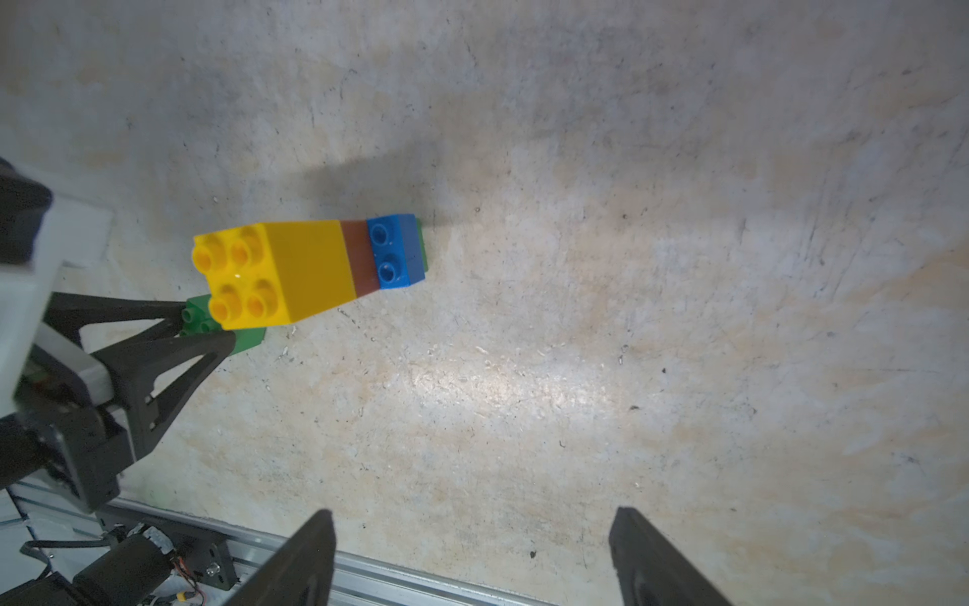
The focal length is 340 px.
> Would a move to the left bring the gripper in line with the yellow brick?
yes
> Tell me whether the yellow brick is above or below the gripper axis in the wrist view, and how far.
up 5.3 cm
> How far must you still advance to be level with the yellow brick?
roughly 4.4 cm
